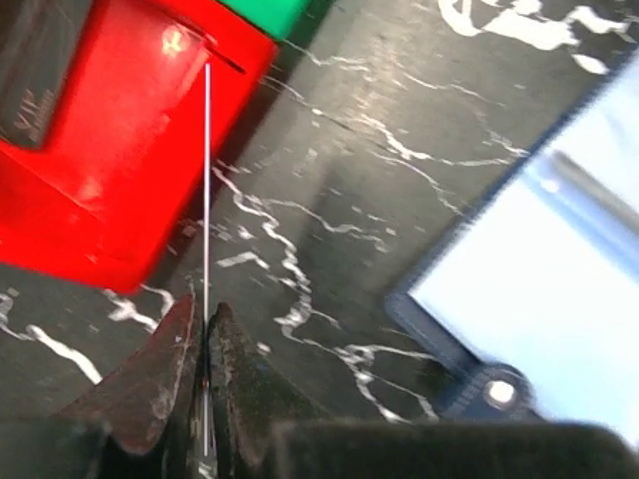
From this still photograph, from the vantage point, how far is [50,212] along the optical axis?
258 mm

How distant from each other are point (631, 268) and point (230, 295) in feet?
0.510

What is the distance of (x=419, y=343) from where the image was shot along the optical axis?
0.877 ft

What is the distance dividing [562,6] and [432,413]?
6.62 inches

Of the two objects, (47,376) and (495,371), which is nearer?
(495,371)

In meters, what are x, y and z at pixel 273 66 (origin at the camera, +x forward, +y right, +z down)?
(0.268, -0.020, -0.075)

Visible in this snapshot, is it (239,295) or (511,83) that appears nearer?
(511,83)

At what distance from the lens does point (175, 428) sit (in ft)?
0.243

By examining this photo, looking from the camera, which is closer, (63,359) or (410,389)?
(410,389)

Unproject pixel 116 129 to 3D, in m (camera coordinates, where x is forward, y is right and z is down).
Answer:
(0.278, -0.095, -0.051)

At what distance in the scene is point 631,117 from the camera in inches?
9.47

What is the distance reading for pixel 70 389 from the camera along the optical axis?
29.3 cm

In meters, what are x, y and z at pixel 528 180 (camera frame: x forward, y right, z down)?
(0.246, 0.076, -0.022)

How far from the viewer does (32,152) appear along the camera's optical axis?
0.284m

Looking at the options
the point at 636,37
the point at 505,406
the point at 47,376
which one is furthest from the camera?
the point at 47,376

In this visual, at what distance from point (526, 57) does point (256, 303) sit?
0.148 m

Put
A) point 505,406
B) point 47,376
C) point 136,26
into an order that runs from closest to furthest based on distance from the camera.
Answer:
1. point 505,406
2. point 136,26
3. point 47,376

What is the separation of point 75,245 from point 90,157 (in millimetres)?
60

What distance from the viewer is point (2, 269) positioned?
295 mm

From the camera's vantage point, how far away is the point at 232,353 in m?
0.106

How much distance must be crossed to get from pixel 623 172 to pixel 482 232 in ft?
0.172

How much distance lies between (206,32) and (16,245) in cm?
10.4

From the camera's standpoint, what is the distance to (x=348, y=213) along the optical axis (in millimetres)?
268
